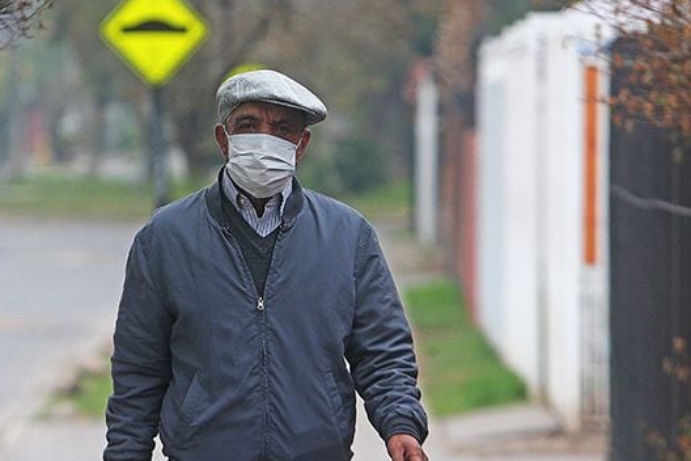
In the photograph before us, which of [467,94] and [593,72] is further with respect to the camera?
[467,94]

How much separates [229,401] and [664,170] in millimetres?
6803

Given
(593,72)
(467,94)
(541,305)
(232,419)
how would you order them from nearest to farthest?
(232,419)
(593,72)
(541,305)
(467,94)

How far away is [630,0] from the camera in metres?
13.2

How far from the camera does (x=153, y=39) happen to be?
3114cm

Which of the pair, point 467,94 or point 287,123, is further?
point 467,94

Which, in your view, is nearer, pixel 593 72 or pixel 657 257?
pixel 657 257

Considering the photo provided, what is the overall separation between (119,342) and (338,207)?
0.65 m

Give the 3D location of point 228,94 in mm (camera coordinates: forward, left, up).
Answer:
(9870, 282, 326)

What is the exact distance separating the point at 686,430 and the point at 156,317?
209 inches

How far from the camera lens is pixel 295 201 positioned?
9929mm

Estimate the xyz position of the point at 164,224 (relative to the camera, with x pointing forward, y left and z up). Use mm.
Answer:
(9861, 436, 14)

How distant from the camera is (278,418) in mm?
9596

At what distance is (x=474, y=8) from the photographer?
5596 cm

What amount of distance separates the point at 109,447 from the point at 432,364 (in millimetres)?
24720

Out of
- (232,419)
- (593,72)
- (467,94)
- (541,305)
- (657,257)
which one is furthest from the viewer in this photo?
(467,94)

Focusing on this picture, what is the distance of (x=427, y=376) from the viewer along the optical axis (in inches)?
1314

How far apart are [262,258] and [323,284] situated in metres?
0.16

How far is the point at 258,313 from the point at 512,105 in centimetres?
2166

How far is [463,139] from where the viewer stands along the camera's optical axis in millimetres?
44491

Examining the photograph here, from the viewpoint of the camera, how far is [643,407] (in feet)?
56.4

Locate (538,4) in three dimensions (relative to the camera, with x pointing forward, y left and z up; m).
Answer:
(14.08, -0.66, 0.77)

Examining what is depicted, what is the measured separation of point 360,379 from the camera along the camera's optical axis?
996 cm
